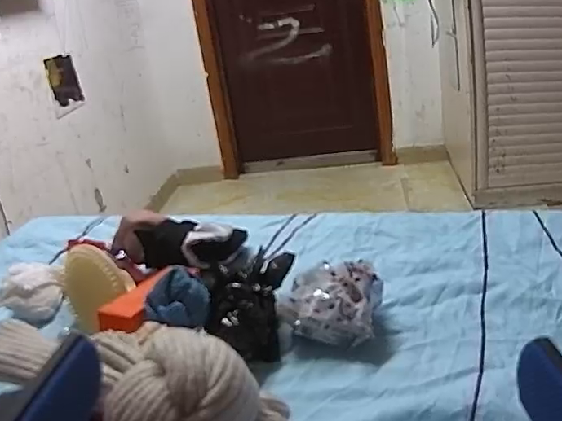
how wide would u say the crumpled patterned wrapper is about 5.7cm
